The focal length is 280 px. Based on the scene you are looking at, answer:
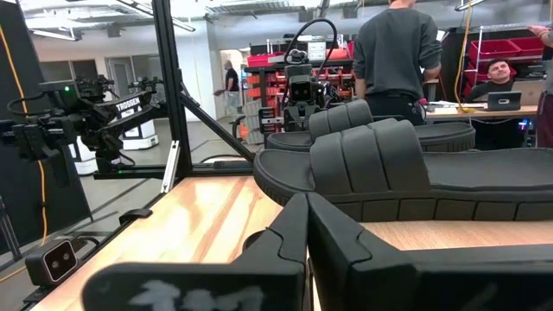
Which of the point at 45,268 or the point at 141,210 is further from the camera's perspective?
the point at 141,210

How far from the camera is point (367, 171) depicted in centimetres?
18.6

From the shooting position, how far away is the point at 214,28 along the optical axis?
14.570 feet

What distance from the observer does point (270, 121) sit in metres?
0.597

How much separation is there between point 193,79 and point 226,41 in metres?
0.834

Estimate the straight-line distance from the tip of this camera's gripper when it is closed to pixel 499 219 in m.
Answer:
0.164

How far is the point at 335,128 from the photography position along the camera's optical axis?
325 millimetres

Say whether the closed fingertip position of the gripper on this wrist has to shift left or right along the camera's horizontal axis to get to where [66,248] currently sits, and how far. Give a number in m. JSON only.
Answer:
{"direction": "left", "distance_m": 0.306}

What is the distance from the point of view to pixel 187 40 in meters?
4.485

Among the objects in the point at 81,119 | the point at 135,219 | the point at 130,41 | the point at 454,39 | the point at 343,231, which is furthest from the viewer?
the point at 130,41

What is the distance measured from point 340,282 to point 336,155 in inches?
5.32

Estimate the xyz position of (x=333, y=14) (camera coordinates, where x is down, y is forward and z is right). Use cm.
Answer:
(-215.6, 421.1, 84.3)

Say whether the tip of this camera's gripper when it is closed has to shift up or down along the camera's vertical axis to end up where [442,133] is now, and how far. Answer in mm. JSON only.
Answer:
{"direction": "up", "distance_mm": 46}

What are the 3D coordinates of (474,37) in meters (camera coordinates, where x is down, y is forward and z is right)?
(-1.510, 3.508, 2.515)

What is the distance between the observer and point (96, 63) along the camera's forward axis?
433.3 centimetres

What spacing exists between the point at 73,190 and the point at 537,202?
2.537m

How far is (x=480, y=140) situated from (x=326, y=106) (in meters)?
2.283

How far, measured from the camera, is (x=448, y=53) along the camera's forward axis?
3591mm

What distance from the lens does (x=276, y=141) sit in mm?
359

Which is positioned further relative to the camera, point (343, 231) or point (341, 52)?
point (341, 52)

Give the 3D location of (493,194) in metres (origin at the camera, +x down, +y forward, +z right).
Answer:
(0.026, 0.184, 0.144)

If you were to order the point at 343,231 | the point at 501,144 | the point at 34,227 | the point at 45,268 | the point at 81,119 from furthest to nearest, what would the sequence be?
the point at 501,144
the point at 34,227
the point at 81,119
the point at 45,268
the point at 343,231

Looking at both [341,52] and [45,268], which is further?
[341,52]

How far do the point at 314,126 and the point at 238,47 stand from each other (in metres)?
4.568

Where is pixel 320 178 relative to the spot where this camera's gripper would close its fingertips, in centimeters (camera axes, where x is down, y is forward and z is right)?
(-0.3, 8.1, 1.8)

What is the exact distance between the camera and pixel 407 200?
0.192 meters

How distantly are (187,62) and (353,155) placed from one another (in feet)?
16.028
